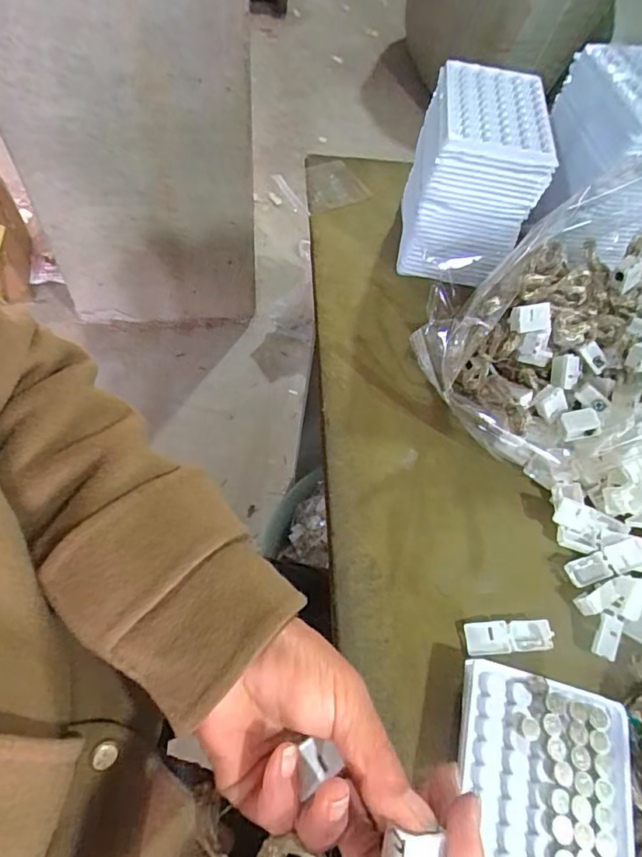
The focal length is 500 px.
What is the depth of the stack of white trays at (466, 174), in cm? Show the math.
Opposite edges: (509, 70), (451, 283)
Real size: about 19.8 cm
Apparent size = sqrt((509 - 451)^2 + (283 - 70)^2) = 221 px
Depth = focal length * real size / apparent size = 500 * 19.8 / 221 = 44.8 cm
